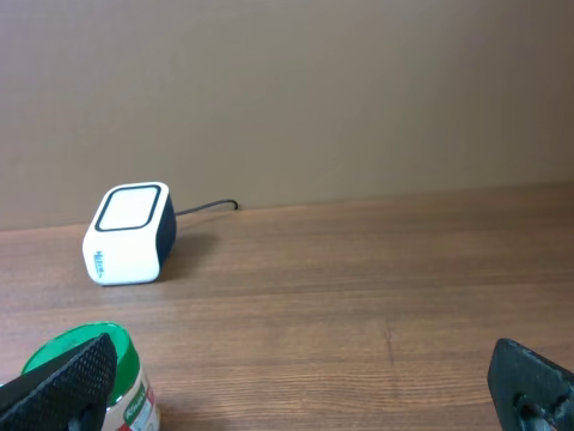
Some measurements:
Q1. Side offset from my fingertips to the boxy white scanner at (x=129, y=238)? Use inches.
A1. Left: 8 in

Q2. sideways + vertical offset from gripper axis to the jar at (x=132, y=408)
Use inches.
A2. Left: 4 in, down: 6 in

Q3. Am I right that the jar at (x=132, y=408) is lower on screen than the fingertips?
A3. Yes

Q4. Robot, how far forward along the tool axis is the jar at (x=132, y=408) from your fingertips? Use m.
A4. 0.10 m

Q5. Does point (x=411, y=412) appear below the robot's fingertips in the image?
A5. Yes

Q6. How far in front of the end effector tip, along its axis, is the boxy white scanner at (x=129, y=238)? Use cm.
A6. 33 cm

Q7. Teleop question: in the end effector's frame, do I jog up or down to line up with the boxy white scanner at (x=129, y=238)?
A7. Down

